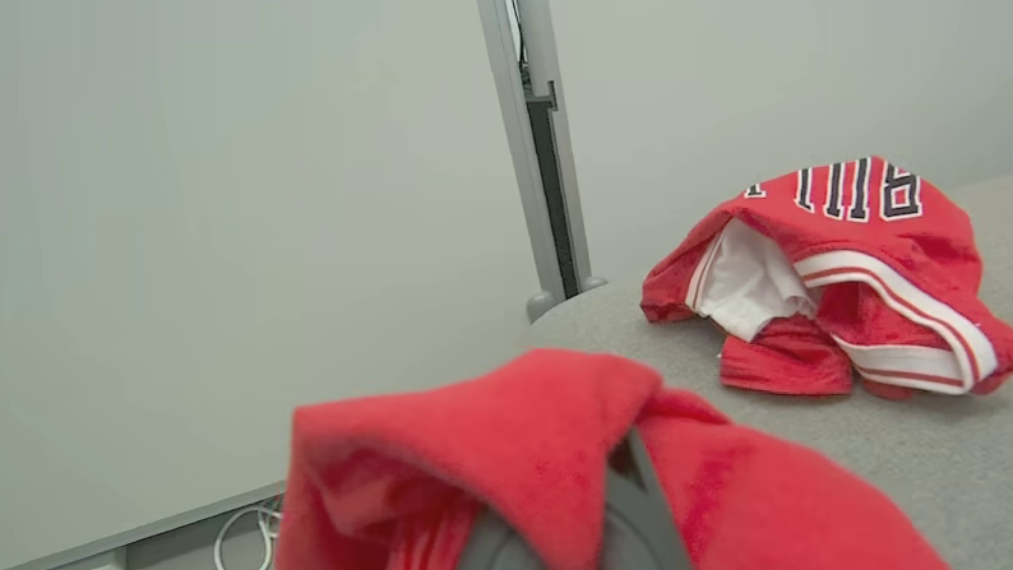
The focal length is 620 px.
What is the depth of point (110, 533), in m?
0.81
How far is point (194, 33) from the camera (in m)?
0.60
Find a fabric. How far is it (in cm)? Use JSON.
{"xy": [837, 249], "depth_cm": 32.2}
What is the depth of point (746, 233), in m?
0.37
